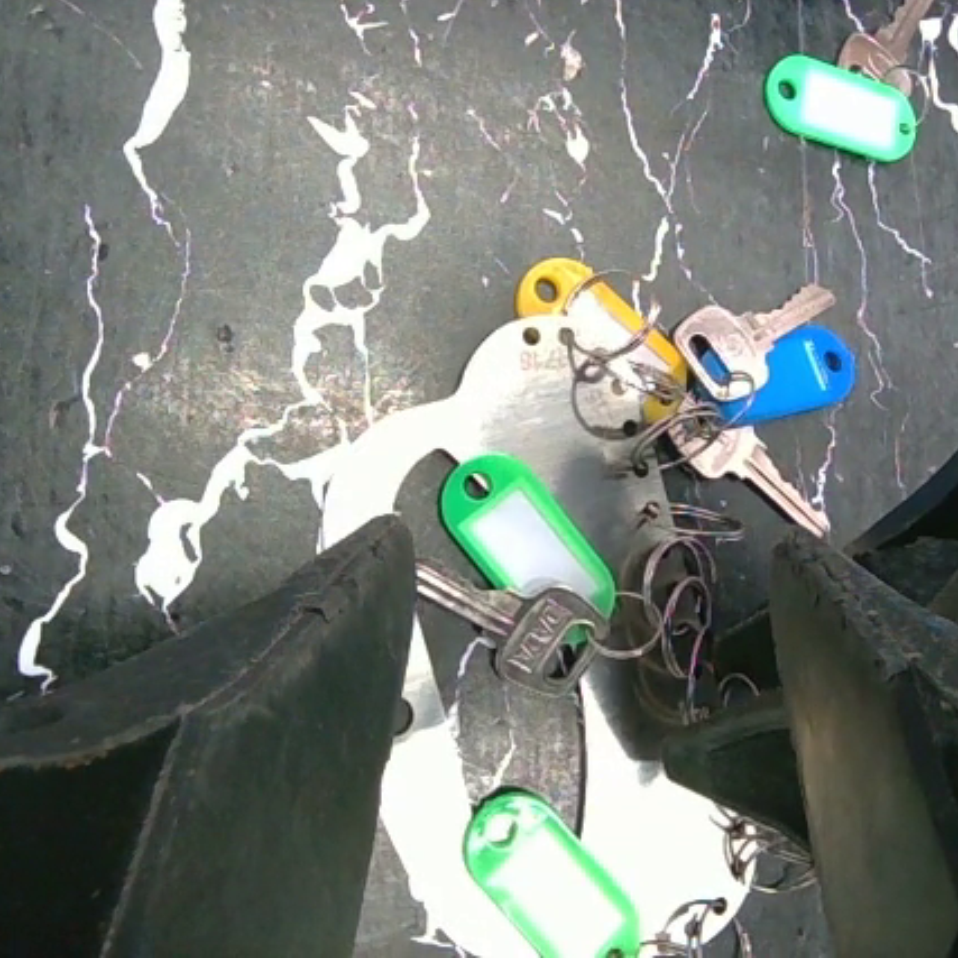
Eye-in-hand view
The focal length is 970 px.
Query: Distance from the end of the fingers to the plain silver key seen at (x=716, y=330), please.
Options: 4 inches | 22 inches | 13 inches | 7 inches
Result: 4 inches
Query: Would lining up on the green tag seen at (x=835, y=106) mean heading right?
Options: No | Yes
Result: Yes
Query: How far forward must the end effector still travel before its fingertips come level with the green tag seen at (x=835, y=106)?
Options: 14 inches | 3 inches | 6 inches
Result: 6 inches
